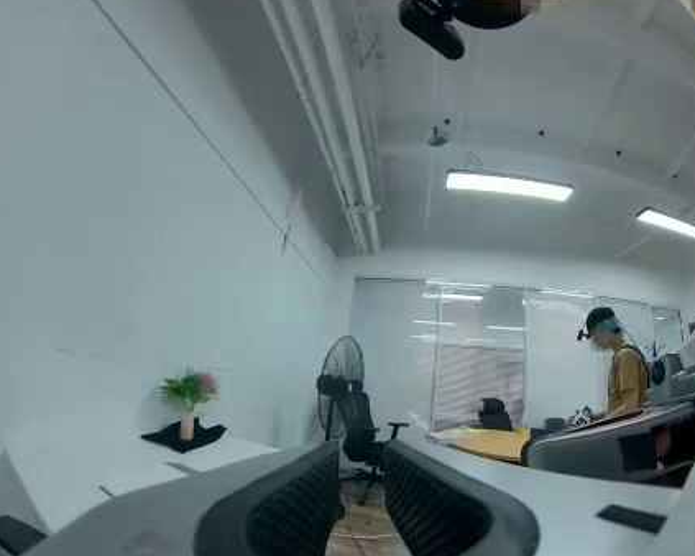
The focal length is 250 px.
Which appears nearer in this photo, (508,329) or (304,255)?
(304,255)

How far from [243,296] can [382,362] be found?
1850 millimetres

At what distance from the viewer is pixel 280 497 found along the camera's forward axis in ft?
0.191

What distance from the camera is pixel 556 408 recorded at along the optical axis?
6.954 ft

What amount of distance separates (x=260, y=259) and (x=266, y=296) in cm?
27.6

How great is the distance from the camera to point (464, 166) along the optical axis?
2373 mm

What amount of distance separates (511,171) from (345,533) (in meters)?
3.856

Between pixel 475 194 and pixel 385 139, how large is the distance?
155.3cm

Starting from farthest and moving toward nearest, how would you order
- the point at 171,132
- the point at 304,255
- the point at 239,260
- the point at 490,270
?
the point at 490,270, the point at 304,255, the point at 239,260, the point at 171,132

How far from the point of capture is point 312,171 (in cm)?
249.9

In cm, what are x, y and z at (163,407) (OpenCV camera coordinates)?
(-80.6, 52.4, 84.3)

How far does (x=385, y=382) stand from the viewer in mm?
2633

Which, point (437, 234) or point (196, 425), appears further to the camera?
point (437, 234)

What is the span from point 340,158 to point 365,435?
2371 millimetres

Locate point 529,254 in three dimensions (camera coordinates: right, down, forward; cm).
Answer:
(238.8, -39.1, 287.5)

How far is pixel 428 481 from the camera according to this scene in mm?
62

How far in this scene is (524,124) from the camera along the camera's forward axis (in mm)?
2179

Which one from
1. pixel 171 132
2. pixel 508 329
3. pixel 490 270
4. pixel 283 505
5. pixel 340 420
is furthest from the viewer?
pixel 490 270

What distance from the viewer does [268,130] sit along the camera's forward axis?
1664 millimetres

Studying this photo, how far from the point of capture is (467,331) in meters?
2.696

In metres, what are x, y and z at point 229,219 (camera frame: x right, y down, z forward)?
(-0.652, -0.337, 1.329)

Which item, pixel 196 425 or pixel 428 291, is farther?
pixel 428 291

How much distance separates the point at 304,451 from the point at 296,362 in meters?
2.246
